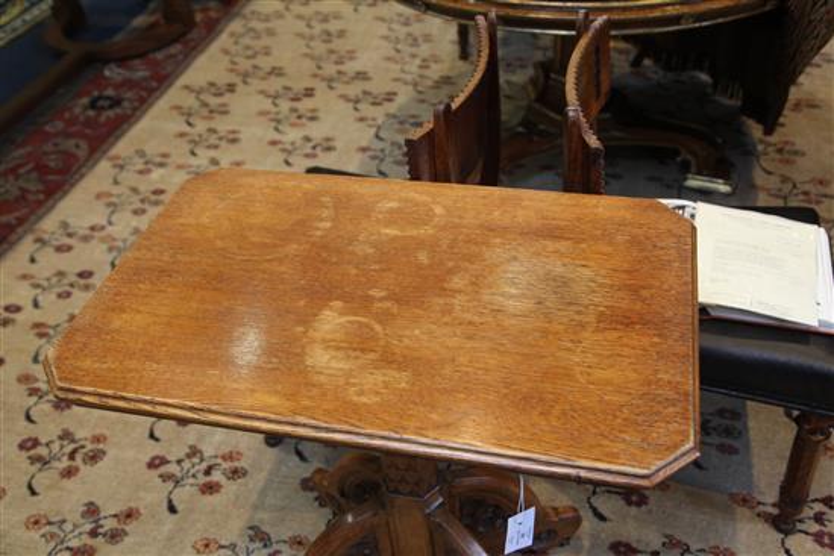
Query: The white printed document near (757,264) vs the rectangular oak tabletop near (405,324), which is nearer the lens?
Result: the rectangular oak tabletop
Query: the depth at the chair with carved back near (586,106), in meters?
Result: 2.182 meters
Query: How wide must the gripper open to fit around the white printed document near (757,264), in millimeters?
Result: 240 millimeters
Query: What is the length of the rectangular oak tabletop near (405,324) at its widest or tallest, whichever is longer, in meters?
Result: 0.834 meters
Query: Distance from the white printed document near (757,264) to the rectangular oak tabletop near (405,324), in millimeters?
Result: 722 millimeters
